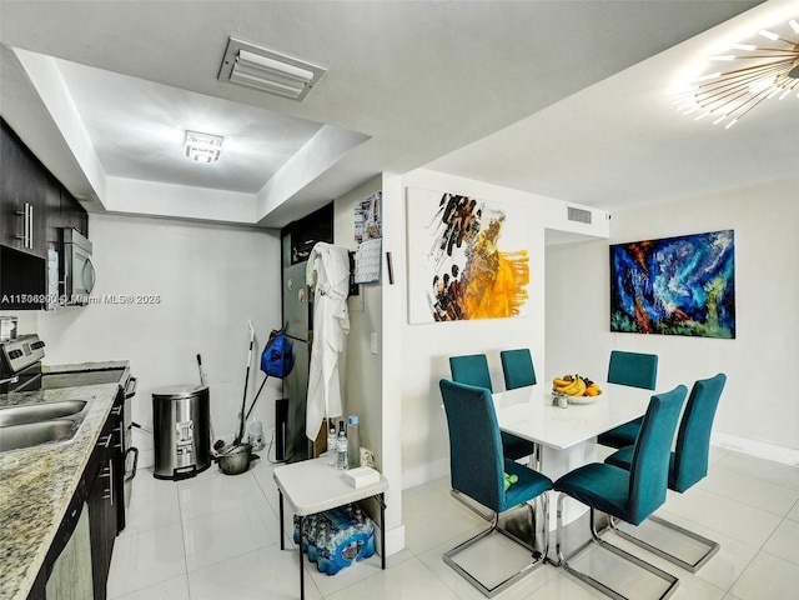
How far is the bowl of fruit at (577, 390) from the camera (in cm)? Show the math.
Edges: (552, 391), (601, 388)
Real size ≈ 33.2 cm
Apparent size = √((601 − 552)² + (391 − 388)²) = 49 px
Focal length ≈ 400 px
Depth = focal length × real size / apparent size = 400 × 33.2 / 49 = 271.0 cm
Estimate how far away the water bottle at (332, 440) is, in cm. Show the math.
Edges: (332, 419), (331, 466)
Real size ≈ 28.0 cm
Apparent size = √((332 − 331)² + (466 − 419)²) = 47 px
Depth = focal length × real size / apparent size = 400 × 28.0 / 47 = 238.3 cm
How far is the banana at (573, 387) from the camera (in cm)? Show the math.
Edges: (560, 392), (584, 382)
Real size ≈ 17.9 cm
Apparent size = √((584 − 560)² + (392 − 382)²) = 26 px
Depth = focal length × real size / apparent size = 400 × 17.9 / 26 = 275.4 cm
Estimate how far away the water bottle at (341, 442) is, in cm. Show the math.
Edges: (342, 420), (342, 469)
Real size ≈ 28.5 cm
Apparent size = 469 − 420 = 49 px
Depth = focal length × real size / apparent size = 400 × 28.5 / 49 = 232.7 cm
